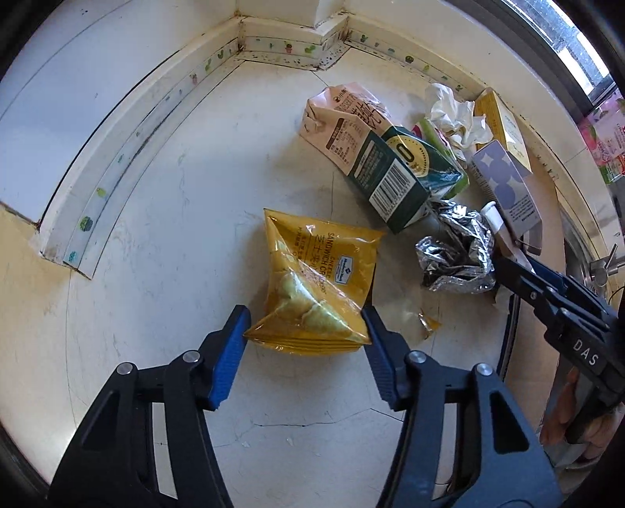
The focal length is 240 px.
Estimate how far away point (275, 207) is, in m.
0.148
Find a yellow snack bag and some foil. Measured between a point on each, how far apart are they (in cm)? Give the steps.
Yellow snack bag: pixel (322, 262), depth ≈ 11.8 cm
Foil: pixel (459, 265), depth ≈ 12.7 cm
Offset in the image plane ≈ 8.5 cm
Depth offset = 12.7 − 11.8 = 0.9 cm
Straight-line distance = √(offset in the image plane² + depth offset²) = √(8.5² + 0.9²) = 8.5 cm
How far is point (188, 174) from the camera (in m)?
0.144
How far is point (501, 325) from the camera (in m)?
0.156
